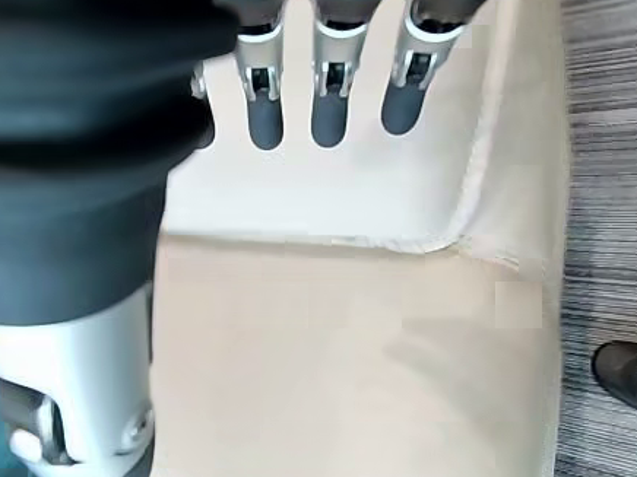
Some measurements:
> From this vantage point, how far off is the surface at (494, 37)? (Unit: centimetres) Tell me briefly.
The surface at (494, 37) appears at a camera distance of 25.5 centimetres.
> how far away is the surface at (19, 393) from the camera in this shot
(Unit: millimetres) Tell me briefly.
The estimated depth of the surface at (19, 393) from the camera is 57 millimetres.
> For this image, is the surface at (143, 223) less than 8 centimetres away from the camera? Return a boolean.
True
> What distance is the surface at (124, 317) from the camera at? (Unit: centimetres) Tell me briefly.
The distance from the camera to the surface at (124, 317) is 5.9 centimetres.
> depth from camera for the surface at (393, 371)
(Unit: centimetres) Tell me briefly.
Looking through the camera, the surface at (393, 371) is about 28.2 centimetres away.
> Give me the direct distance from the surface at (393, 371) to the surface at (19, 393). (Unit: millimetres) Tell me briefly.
Measured in 3D, the distance from the surface at (393, 371) to the surface at (19, 393) is 246 millimetres.
